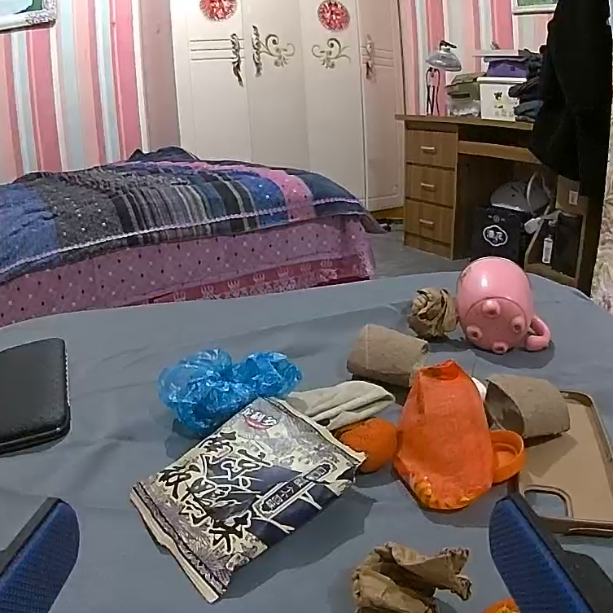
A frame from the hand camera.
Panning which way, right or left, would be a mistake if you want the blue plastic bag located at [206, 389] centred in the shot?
right
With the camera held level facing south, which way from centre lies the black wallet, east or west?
east
